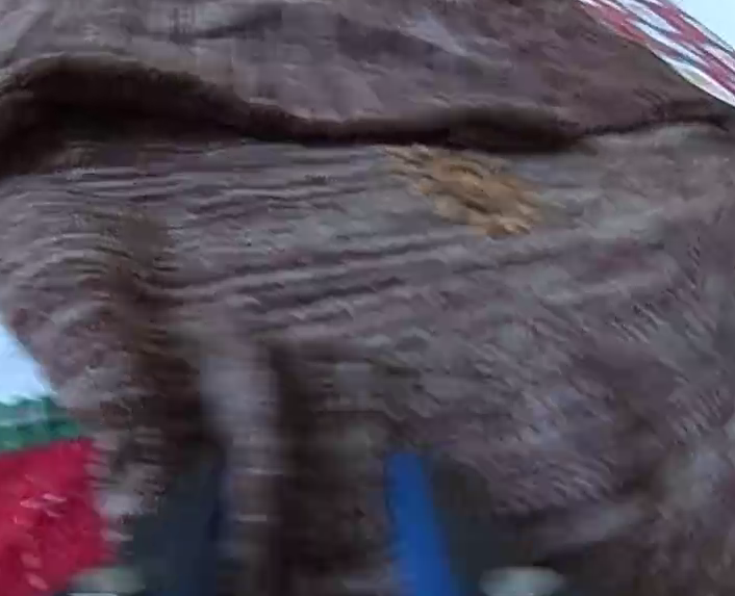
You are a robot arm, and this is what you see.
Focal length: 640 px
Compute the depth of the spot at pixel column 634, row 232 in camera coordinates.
About 236 millimetres.
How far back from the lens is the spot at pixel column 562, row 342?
About 179 millimetres.
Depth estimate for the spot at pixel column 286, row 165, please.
About 191 millimetres.
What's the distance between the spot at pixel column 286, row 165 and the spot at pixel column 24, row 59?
About 85 millimetres.
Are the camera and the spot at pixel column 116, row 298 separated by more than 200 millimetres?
No.
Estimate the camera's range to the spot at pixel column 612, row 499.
About 148 millimetres.
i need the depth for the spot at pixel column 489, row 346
About 167 millimetres.
